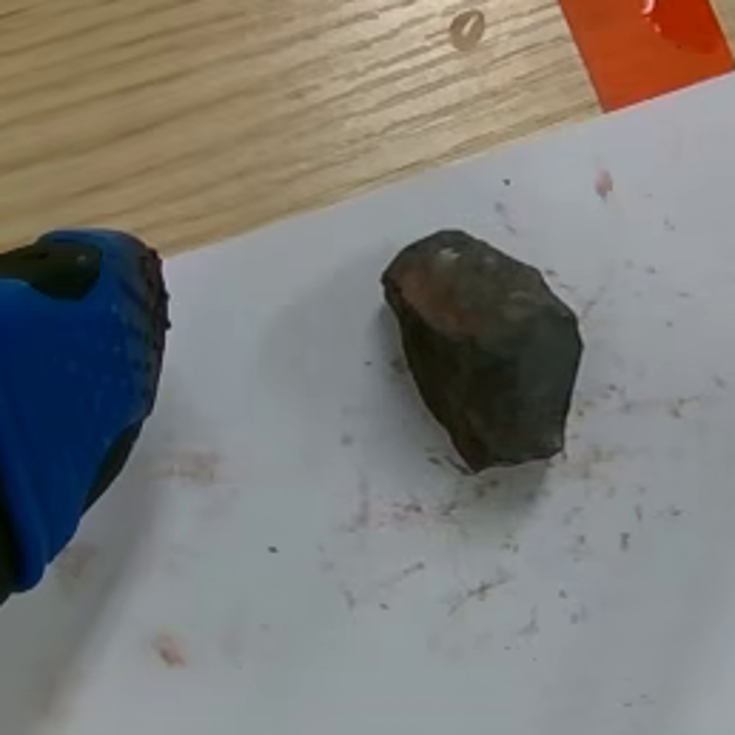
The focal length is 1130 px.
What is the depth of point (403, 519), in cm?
13.5
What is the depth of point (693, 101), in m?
0.151
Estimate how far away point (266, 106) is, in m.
0.144
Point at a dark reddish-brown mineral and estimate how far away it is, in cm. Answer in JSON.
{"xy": [494, 346], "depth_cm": 11.8}
